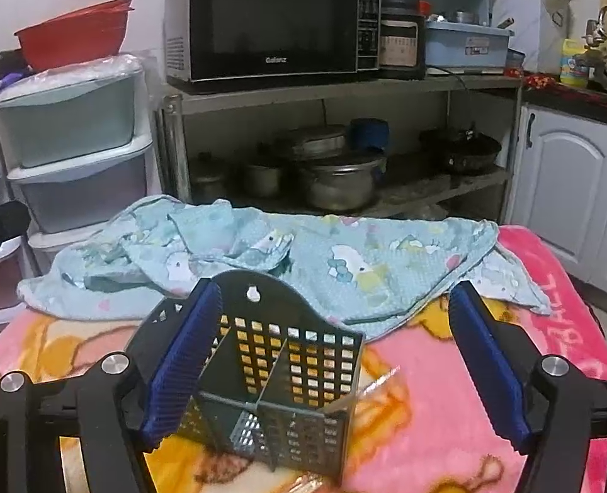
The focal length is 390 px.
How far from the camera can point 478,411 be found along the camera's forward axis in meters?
0.330

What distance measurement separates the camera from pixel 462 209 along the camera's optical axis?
1.425 meters

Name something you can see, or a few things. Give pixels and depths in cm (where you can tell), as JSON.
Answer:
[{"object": "dark perforated two-compartment caddy", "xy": [276, 400]}, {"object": "pink blanket", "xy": [559, 343], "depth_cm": 38.2}]

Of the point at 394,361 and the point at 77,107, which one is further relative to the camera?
the point at 77,107

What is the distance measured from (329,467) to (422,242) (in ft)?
1.359

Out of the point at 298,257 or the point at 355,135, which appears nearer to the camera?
the point at 298,257

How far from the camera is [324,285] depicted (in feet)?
1.615

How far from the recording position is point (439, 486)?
10.47 inches

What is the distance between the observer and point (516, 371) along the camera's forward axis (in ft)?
0.245

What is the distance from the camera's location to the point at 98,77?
0.593 meters

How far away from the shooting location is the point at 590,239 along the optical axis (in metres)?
1.080

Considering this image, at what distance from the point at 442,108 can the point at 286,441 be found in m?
1.525

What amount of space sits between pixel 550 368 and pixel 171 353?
8.6cm

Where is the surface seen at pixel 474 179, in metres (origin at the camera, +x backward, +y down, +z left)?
(-1.212, -0.216, -0.581)

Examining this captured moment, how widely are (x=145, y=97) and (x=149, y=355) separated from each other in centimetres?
77.3

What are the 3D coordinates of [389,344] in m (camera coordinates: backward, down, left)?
(-0.426, 0.114, -0.096)

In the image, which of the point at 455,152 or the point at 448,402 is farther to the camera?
the point at 455,152

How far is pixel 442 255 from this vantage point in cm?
53.0
